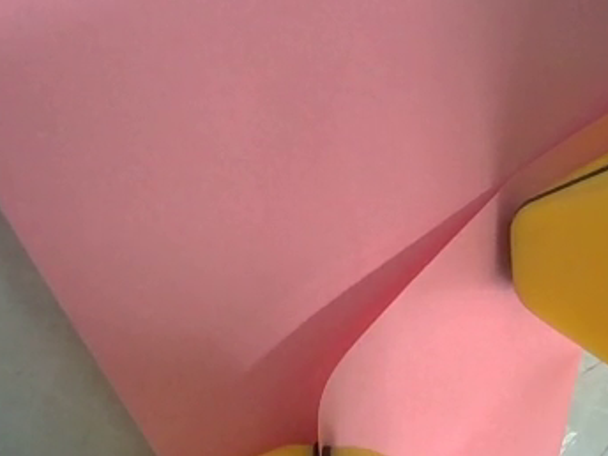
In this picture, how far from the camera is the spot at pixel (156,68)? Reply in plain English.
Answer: The camera is 7.8 cm from the spot at pixel (156,68).
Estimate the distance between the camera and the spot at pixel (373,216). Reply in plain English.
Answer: 9.4 cm.
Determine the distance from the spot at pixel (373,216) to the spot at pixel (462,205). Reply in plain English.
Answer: Straight line: 1.5 cm.
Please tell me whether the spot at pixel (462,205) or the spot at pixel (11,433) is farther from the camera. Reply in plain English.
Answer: The spot at pixel (462,205) is farther.
